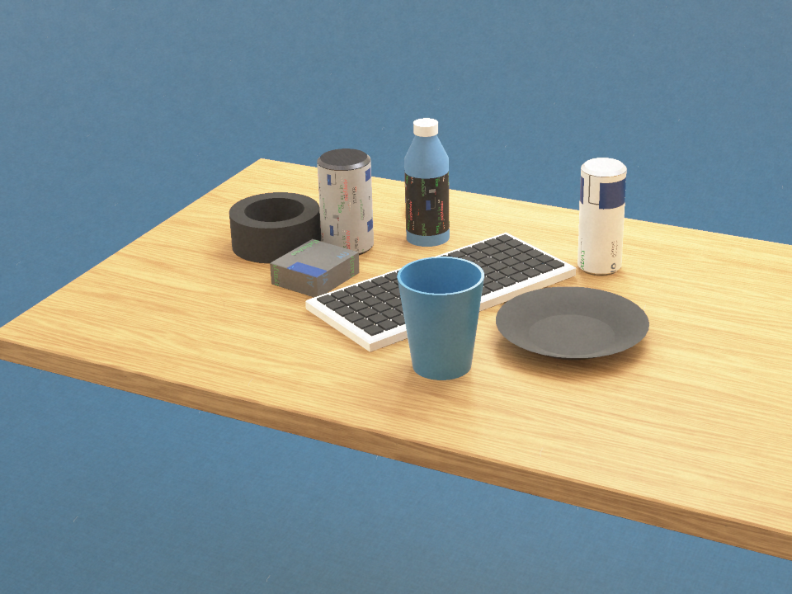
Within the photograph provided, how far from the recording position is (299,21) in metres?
4.871

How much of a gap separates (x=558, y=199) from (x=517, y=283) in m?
1.810

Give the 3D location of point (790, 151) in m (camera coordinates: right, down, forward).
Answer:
(1.030, -0.380, 3.661)

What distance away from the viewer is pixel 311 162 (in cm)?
368.0

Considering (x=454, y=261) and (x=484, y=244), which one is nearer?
(x=454, y=261)

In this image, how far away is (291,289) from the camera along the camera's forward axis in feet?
5.482

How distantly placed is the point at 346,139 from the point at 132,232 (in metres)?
0.763

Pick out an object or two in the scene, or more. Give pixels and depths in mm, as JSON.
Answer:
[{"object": "cup", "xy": [440, 315], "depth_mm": 1429}, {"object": "bottle", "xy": [426, 187], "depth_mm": 1736}]

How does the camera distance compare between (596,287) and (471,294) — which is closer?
(471,294)

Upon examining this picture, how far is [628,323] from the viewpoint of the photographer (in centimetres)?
155.0

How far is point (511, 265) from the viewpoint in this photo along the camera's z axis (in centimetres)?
168.0

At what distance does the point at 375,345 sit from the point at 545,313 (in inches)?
7.99

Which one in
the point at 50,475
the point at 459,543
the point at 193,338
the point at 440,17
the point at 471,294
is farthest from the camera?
the point at 440,17

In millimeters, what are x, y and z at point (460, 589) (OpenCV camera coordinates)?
(97, 440, 2108)

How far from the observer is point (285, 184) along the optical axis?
197.0 cm

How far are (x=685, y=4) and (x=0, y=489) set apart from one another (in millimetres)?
3352

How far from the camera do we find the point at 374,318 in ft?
5.145

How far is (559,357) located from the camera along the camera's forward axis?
1499 millimetres
